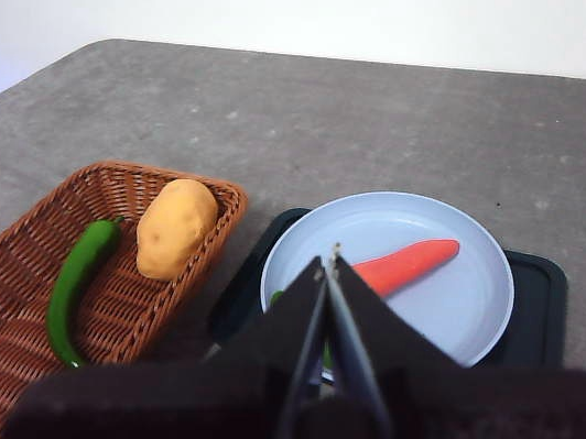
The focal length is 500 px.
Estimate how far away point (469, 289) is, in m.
0.408
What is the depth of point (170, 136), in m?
0.669
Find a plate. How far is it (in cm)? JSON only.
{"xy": [463, 306], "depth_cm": 39.7}
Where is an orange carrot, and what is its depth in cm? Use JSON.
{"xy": [407, 266], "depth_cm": 40.7}
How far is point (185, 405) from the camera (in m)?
0.052
